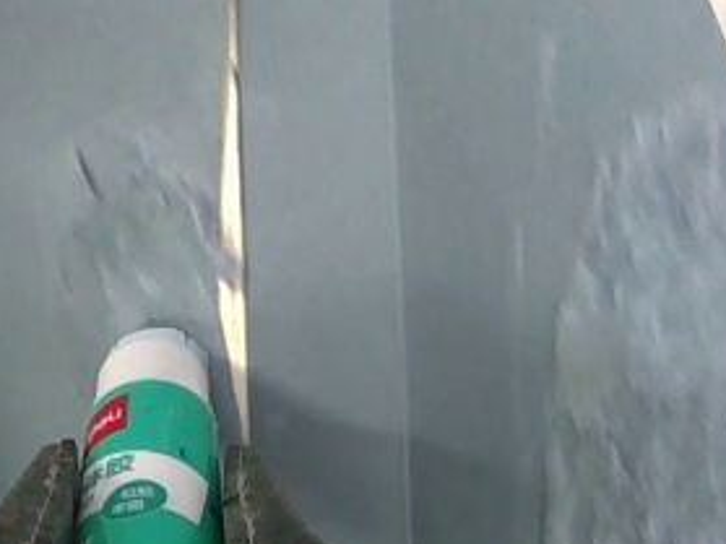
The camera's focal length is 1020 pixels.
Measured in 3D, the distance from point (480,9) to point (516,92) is 0.012m.
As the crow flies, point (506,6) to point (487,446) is 0.063m.
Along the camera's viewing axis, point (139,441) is 0.129m out.
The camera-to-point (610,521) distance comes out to 0.156m.
